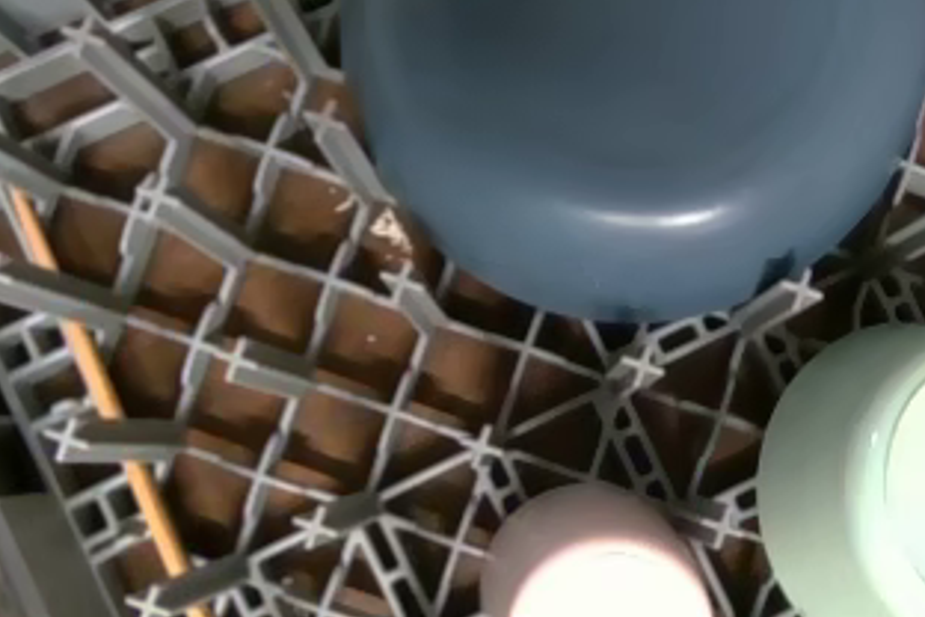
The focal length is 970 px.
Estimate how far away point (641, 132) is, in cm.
28.1
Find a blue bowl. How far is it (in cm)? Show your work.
Location: (638, 43)
Edge pixels: (357, 99), (920, 99)
Size in the image = 920 − 357 = 563 px
Physical size ≈ 17.3 cm
Distance = focal length × physical size / size in the image = 970 × 17.3 / 563 = 29.8 cm
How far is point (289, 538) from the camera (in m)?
0.353
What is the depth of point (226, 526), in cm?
35.9
